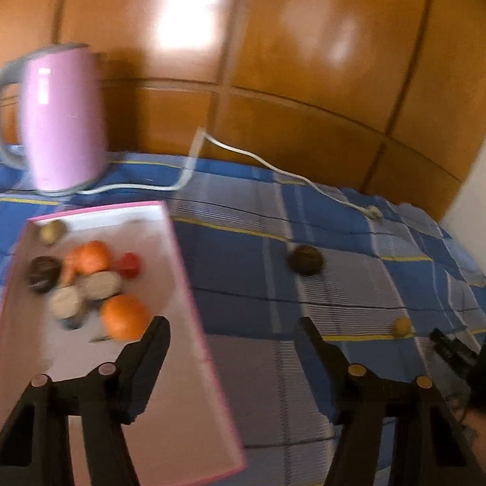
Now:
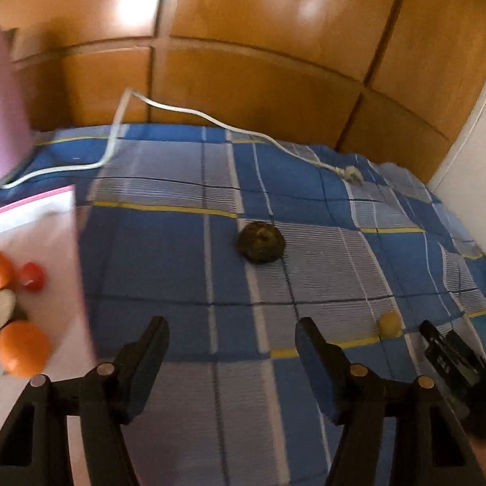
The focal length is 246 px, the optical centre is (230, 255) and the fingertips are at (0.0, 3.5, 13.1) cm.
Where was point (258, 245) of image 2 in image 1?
[305, 261]
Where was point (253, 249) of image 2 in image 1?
[301, 264]
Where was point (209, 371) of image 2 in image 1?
[272, 346]
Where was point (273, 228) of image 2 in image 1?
[316, 250]
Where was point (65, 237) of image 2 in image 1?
[157, 239]
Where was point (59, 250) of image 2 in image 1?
[150, 249]
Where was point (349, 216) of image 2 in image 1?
[371, 246]
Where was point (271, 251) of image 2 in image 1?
[314, 267]
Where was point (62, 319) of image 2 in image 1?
[159, 299]
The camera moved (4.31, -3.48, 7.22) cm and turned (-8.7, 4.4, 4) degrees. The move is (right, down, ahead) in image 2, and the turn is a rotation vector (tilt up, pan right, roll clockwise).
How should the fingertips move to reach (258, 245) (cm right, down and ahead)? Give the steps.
Match in image 1: (305, 261)
Lens distortion: too large to triangulate
Depth by eye ≈ 22.5 cm
Right of the camera = (x - centre x) × depth / focal length = (258 - 230) × 22.5 / 246 = 2.6 cm
Down from the camera = (y - centre y) × depth / focal length = (245 - 255) × 22.5 / 246 = -0.9 cm
From the fingertips = (right, down, depth) - fingertips = (2.6, -0.9, 22.5) - (0.0, 3.5, 13.1) = (2.6, -4.4, 9.4) cm
Between the fingers? no
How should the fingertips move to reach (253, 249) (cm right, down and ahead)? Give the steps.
Match in image 1: (301, 264)
Lens distortion: too large to triangulate
Depth by eye ≈ 22.5 cm
Right of the camera = (x - centre x) × depth / focal length = (253 - 230) × 22.5 / 246 = 2.1 cm
Down from the camera = (y - centre y) × depth / focal length = (249 - 255) × 22.5 / 246 = -0.5 cm
From the fingertips = (right, down, depth) - fingertips = (2.1, -0.5, 22.5) - (0.0, 3.5, 13.1) = (2.1, -4.0, 9.4) cm
Between the fingers? no
